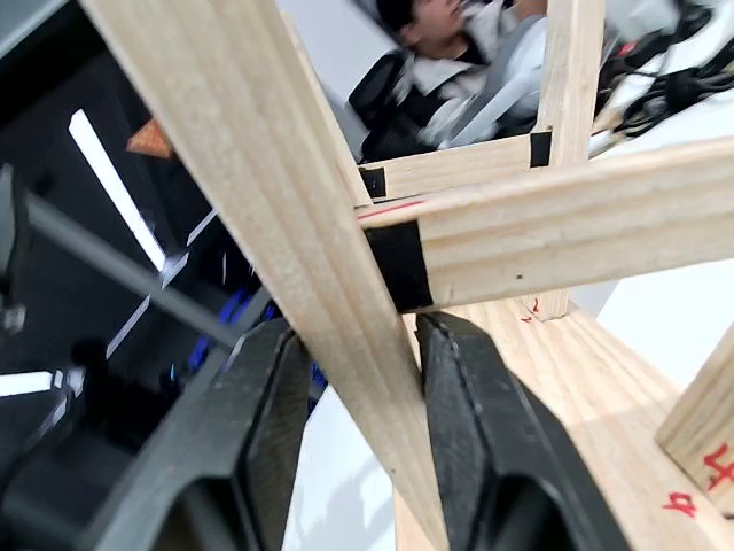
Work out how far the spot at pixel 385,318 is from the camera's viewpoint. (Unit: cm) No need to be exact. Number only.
8
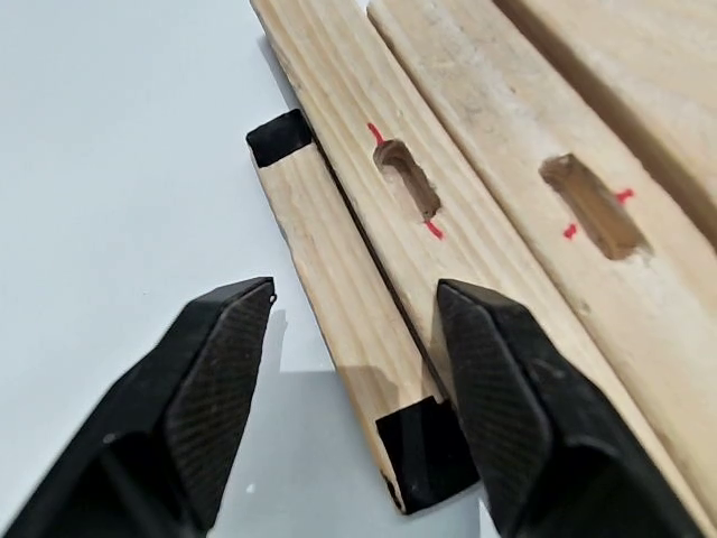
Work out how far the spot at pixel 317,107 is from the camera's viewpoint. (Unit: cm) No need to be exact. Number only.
13
